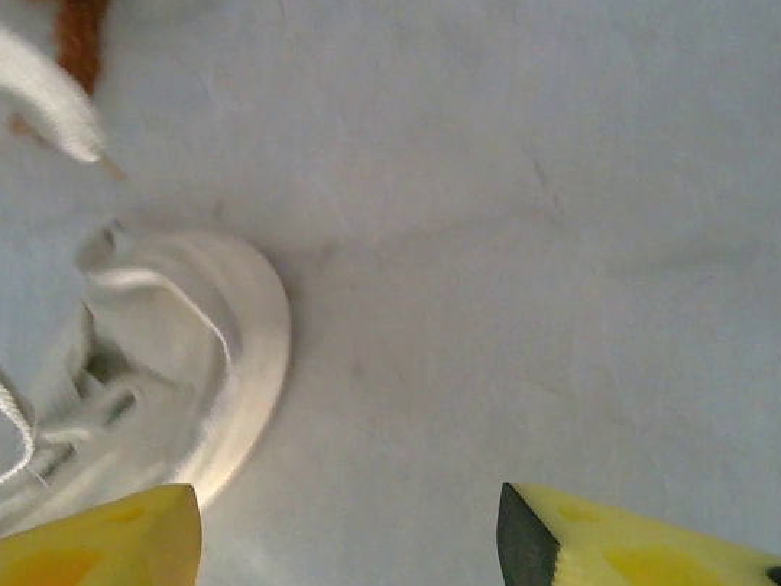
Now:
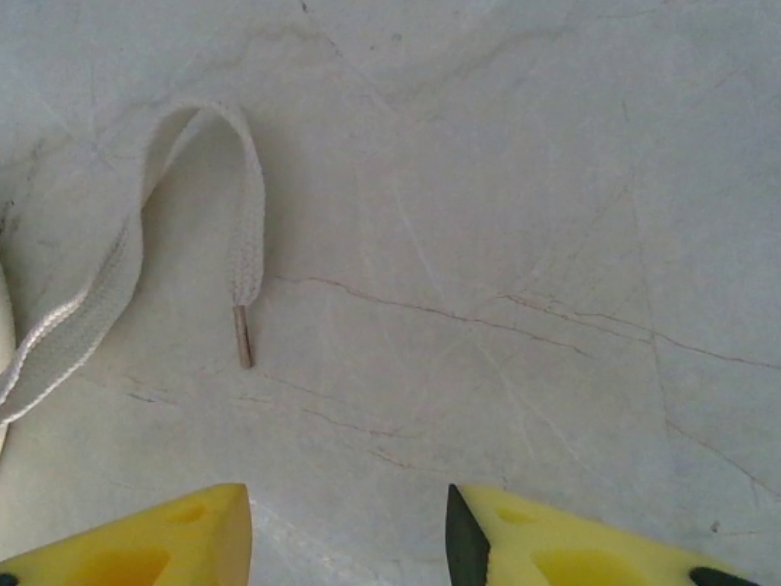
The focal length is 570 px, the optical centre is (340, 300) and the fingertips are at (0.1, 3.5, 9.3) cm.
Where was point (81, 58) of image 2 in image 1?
[378, 195]
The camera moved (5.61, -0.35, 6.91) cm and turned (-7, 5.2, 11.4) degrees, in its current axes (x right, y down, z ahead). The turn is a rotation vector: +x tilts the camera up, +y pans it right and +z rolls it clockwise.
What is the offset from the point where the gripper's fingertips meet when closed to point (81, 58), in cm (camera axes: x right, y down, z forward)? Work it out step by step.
In image 1: (378, 195)
Lens distortion: small
Without the rotation = (378, 195) rotated by (7, -5.2, -11.4) degrees = (298, 121)
Shift in x = 298 - 81 = 217 px
Pixels from centre = 298 - 340 = -42 px
Depth = (focal length · move right - pixels from centre · move ahead) / shift = (570 · 5.61 - (-42) · 6.91) / 217 = (3197.7 - (-290.22)) / 217 = 3487.92 / 217 = 16.1 cm
Right of the camera = (x - centre x) · depth / focal length = (81 - 340) · 16.1 / 570 = -7.3 cm
Down from the camera = (y - centre y) · depth / focal length = (58 - 300) · 16.1 / 570 = -6.8 cm
From the fingertips = (right, down, depth) - fingertips = (-7.3, -6.8, 16.1) - (0.1, 3.5, 9.3) = (-7.4, -10.3, 6.8) cm
Would the fingertips close on that exact spot? no
